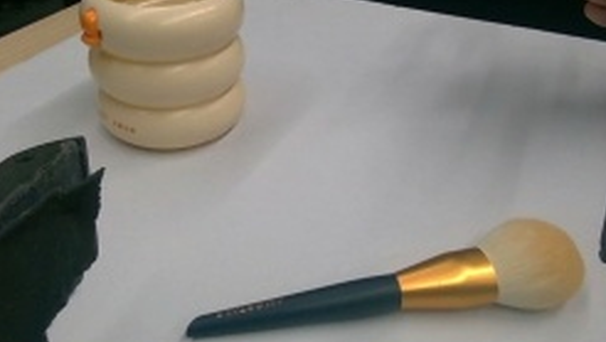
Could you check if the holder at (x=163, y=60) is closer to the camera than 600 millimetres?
Yes.
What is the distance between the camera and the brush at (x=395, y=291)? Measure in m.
About 0.256 metres.
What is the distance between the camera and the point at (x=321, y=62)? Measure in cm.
About 46.6 centimetres.
